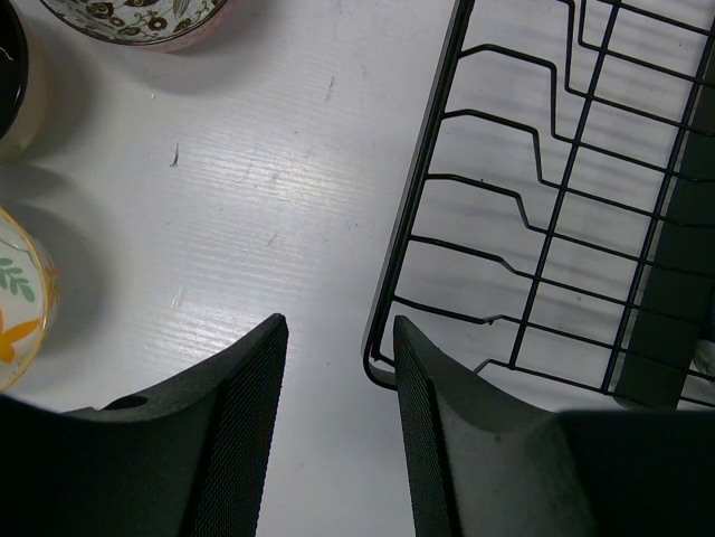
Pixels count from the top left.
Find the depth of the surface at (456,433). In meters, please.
0.058 meters
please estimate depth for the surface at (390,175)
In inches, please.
11.1 inches
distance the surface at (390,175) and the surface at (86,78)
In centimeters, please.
19.9 centimeters
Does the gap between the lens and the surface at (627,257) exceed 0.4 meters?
no
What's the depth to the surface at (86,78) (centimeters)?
27.0 centimeters
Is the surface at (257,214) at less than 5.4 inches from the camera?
no
